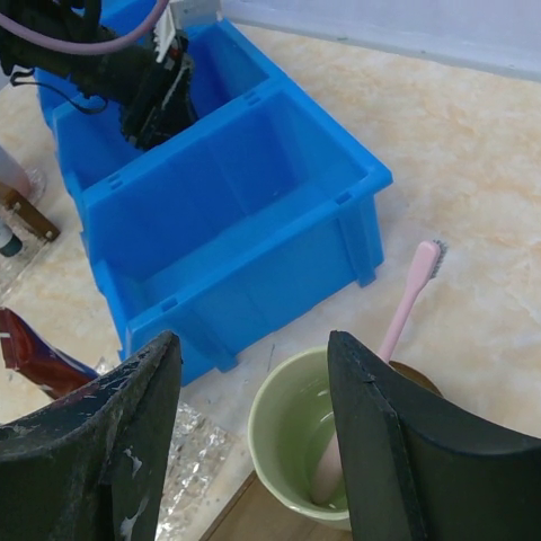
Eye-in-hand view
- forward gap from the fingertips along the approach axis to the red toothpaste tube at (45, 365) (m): 0.053
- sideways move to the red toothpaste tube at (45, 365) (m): left: 0.118
